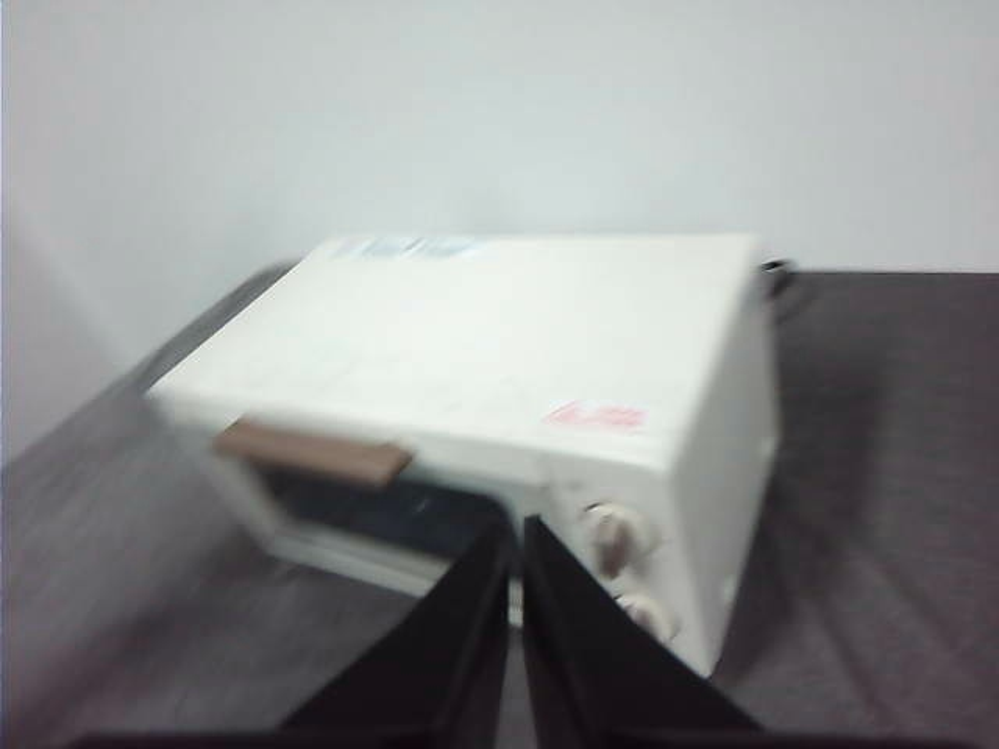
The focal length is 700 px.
Is the fingertip distance to the oven located at (x=515, y=367) shorter than 10 cm?
Nope.
